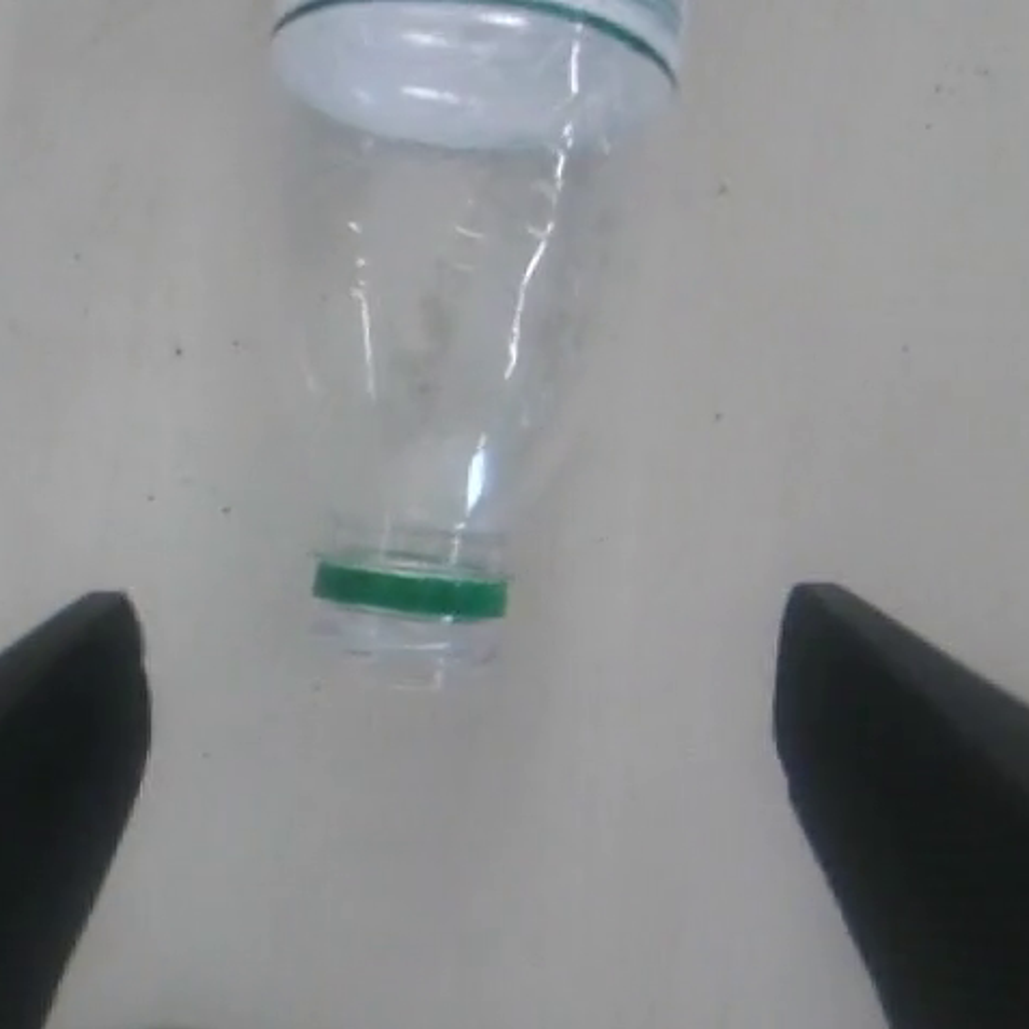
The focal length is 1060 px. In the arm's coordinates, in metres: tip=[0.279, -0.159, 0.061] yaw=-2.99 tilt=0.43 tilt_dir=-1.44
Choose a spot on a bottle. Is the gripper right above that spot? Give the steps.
Bottle: pixel (456, 128)
Going straight down, the gripper lands at: (466, 671)
Offset right in the picture ≈ -0.003 m
Offset up in the picture ≈ 0.104 m
Picture right, in the arm's axes = (cos(yaw), sin(yaw)) = (cos(-2.99), sin(-2.99)) = (-0.989, -0.151)
Picture up, in the arm's axes = (-sin(yaw), cos(yaw)) = (0.151, -0.989)
Move = offset right × picture right + offset up × picture up = -0.003 × (-0.989, -0.151) + 0.104 × (0.151, -0.989) = (0.019, -0.102) m
New position = tip + move = (0.279, -0.159) + (0.019, -0.102) = (0.298, -0.261) m
Distance to move = √(0.019² + (-0.102)²) = 0.104 m
Lined up (within 0.02 m)? 0.104 ≥ 0.02, so no
